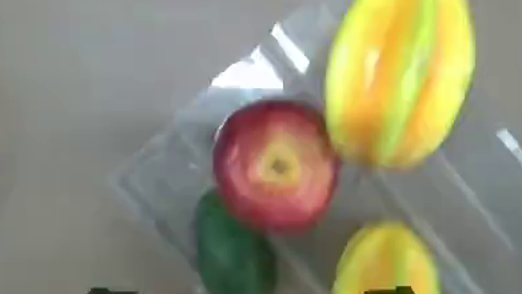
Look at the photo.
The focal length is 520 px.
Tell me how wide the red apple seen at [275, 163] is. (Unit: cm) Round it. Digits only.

7

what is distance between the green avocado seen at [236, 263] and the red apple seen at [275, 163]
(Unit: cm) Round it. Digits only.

11

